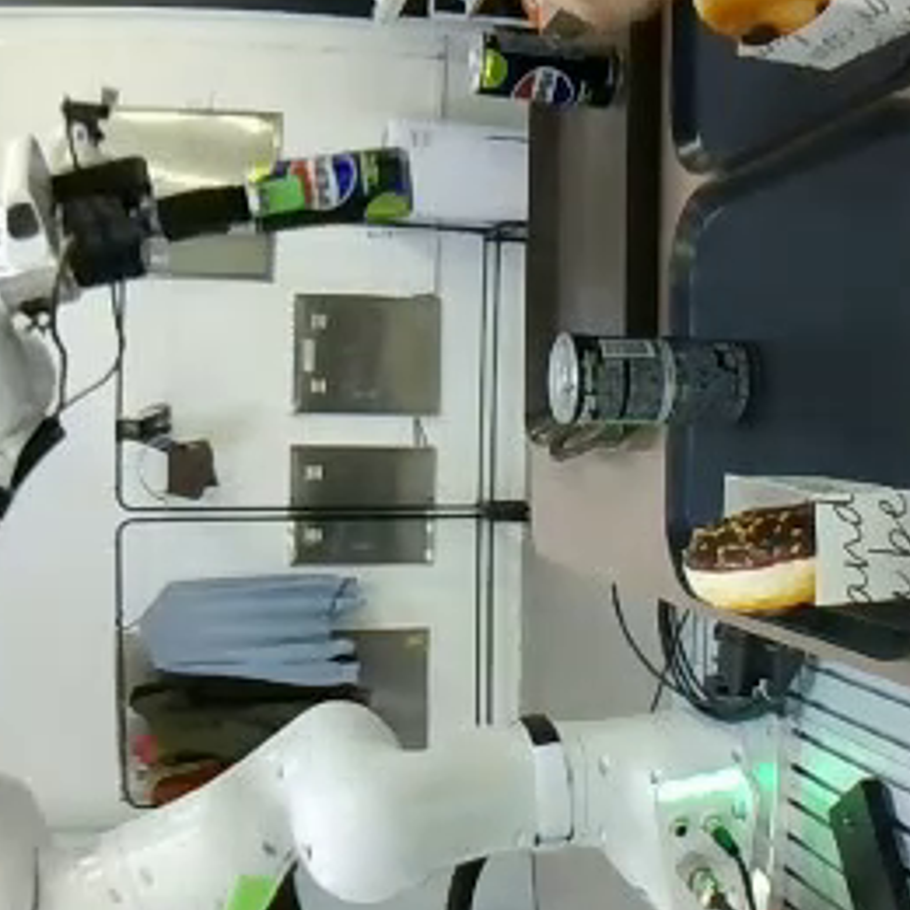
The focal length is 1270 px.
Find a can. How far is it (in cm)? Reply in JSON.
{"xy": [607, 379], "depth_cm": 70.6}
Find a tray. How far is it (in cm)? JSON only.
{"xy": [824, 264], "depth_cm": 65.8}
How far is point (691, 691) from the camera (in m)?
1.090
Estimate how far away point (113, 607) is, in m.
3.960
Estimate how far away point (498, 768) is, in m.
1.042
